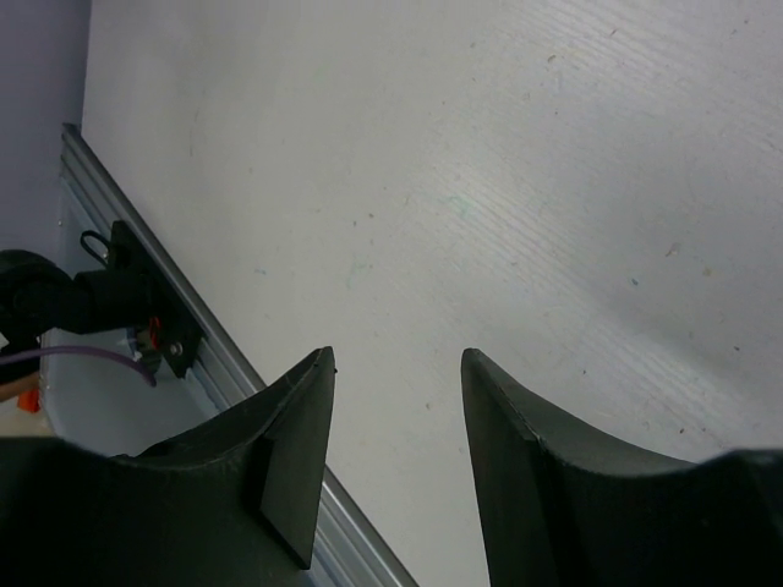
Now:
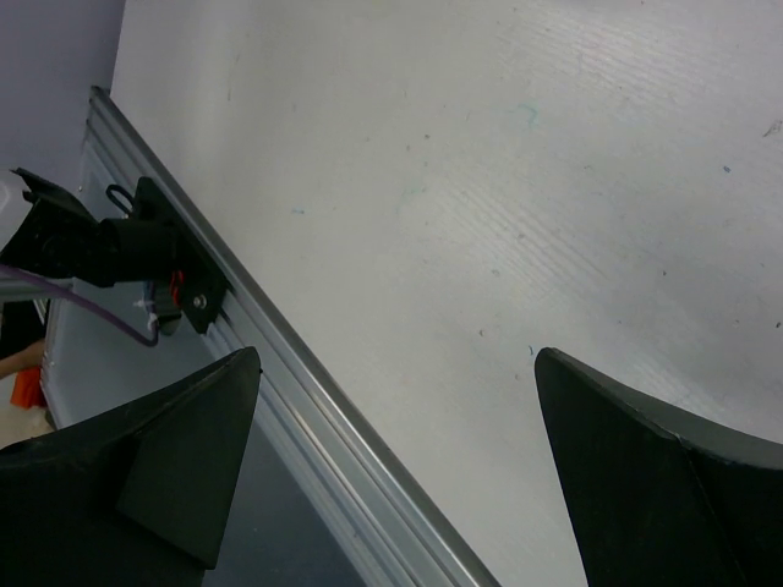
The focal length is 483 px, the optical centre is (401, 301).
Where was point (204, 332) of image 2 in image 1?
[183, 376]
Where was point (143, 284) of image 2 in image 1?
[124, 328]
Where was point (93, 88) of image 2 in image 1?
[65, 125]
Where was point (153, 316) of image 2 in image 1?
[138, 354]
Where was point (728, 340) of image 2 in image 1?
[639, 439]
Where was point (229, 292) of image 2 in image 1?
[203, 340]
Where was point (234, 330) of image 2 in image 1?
[210, 375]
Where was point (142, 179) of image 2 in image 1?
[117, 223]
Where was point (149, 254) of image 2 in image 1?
[125, 306]
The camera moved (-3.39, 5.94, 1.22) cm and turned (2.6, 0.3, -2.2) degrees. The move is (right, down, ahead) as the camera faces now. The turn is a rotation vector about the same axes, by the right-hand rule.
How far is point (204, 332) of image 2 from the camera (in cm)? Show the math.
Match in image 1: (183, 376)
Lens distortion: small
With the camera's turn undone = (183, 376) rotated by (-2.6, -0.3, 2.2) degrees = (175, 390)
Shift in y = 390 − 332 = 58 px
Pixels from centre = 390 − 301 = 89 px
Depth = (focal length × move down − pixels from centre × move ahead) / shift = (483 × 5.94 − 89 × 1.22) / 58 = (2869.02 − 108.58) / 58 = 2760.44 / 58 = 47.6 cm
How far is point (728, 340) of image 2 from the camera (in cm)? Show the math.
Match in image 1: (639, 439)
Lens distortion: small
With the camera's turn undone = (639, 439) rotated by (-2.6, -0.3, 2.2) degrees = (633, 472)
Shift in y = 472 − 340 = 132 px
Pixels from centre = 472 − 301 = 171 px
Depth = (focal length × move down − pixels from centre × move ahead) / shift = (483 × 5.94 − 171 × 1.22) / 132 = (2869.02 − 208.62) / 132 = 2660.4 / 132 = 20.2 cm
